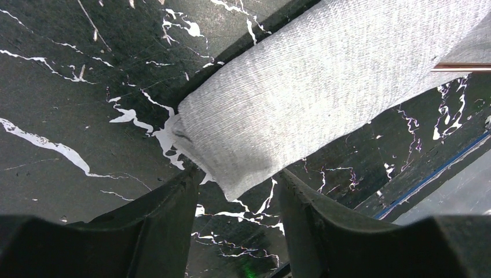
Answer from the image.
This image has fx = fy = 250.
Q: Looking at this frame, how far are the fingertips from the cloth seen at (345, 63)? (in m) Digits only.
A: 0.084
